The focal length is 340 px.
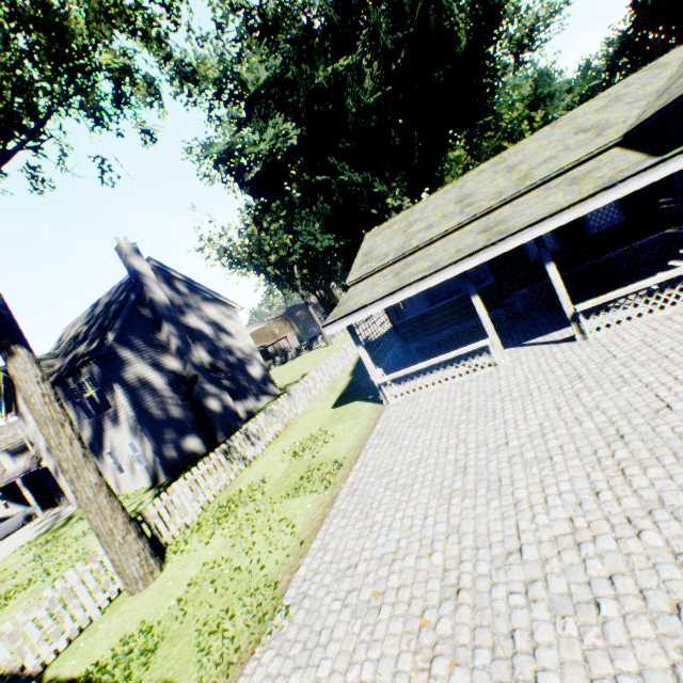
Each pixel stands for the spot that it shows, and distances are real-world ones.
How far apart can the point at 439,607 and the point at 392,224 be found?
1710cm

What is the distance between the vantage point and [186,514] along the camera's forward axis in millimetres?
10227

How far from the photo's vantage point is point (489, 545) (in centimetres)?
464

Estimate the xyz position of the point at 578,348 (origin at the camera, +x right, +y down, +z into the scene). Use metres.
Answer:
(6.18, 0.18, 8.88)

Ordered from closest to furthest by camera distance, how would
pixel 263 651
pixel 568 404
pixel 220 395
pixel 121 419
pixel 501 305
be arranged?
pixel 263 651, pixel 568 404, pixel 501 305, pixel 121 419, pixel 220 395

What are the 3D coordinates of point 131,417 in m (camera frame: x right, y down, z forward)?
(-10.20, 3.71, 16.61)

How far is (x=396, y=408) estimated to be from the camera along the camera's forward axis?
11133 millimetres

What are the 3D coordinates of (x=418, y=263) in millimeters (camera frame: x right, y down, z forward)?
(2598, -2634, 11469)

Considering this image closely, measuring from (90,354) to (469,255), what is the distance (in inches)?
674

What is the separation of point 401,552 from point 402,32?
143 feet

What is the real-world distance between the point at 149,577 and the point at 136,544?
84cm

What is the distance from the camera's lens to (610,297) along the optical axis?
8547mm

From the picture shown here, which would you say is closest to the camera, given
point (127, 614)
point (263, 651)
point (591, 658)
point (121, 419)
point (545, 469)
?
point (591, 658)

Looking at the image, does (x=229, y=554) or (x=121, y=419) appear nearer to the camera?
(x=229, y=554)

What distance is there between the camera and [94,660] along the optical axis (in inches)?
253

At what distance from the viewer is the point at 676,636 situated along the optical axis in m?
2.93

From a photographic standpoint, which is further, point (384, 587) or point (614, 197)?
point (614, 197)

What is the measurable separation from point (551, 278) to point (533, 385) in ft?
10.0

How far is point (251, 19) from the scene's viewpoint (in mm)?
33031

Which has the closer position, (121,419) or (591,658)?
(591,658)

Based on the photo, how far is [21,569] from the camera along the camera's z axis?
14391mm

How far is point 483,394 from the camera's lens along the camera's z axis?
9031 mm

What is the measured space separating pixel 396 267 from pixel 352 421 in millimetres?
5953
